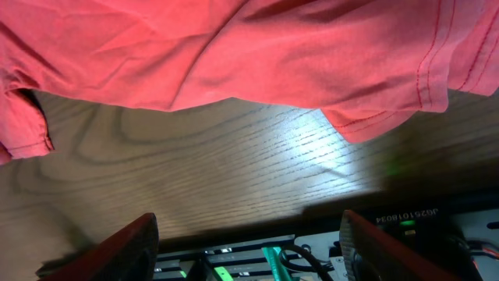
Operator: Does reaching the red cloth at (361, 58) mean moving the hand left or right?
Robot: Right, no doubt.
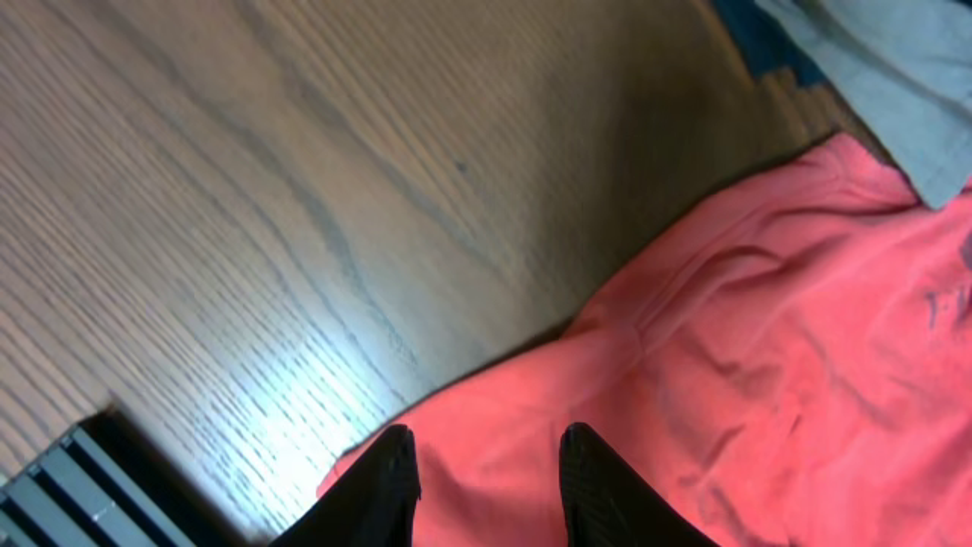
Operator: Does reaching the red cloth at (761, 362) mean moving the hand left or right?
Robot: Right, no doubt.
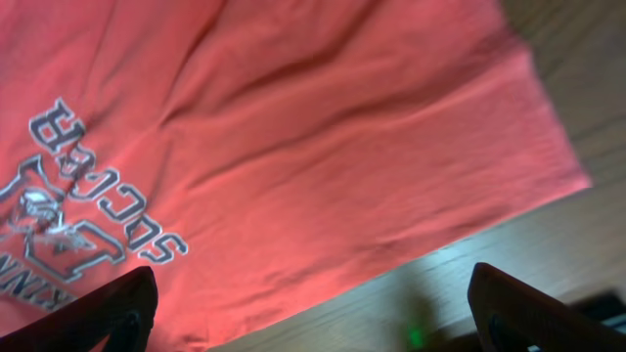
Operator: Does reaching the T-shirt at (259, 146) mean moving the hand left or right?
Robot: Left, no doubt.
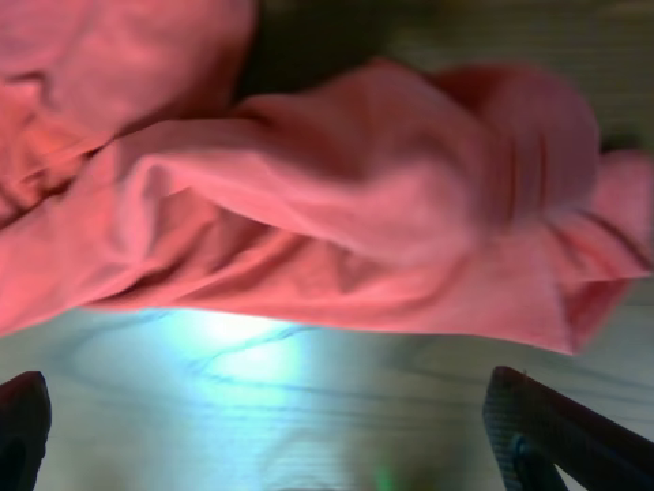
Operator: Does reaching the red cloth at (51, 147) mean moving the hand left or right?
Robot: Left, no doubt.
